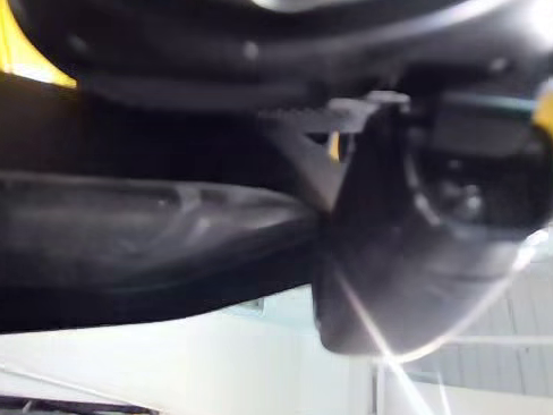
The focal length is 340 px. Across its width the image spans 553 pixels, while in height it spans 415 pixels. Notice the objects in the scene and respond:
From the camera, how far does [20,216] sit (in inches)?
2.66

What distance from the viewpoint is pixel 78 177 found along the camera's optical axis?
66mm

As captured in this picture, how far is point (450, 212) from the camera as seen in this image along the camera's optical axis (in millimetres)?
53

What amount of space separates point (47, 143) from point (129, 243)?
0.03 m

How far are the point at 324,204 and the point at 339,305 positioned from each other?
24 millimetres

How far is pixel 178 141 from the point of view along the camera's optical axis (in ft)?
0.25

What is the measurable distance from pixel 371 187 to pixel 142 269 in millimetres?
54

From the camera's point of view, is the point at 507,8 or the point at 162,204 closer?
the point at 507,8

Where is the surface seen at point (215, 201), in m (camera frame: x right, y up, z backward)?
(-0.013, 0.001, -0.073)

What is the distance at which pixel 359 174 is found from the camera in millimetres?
66

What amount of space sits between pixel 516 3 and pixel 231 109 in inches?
1.75

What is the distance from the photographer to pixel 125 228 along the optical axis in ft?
0.23

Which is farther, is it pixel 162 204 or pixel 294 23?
pixel 162 204

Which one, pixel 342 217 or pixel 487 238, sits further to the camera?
pixel 342 217

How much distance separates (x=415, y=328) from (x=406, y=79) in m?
0.05

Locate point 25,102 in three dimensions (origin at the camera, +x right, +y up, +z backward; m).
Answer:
(-0.051, 0.021, -0.070)

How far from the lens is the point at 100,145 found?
70 millimetres

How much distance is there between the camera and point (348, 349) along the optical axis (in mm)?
85

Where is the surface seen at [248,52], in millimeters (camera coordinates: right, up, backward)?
(-4, 23, -53)

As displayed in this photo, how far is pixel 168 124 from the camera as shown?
7.7 cm

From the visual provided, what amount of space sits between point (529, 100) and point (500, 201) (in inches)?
0.66
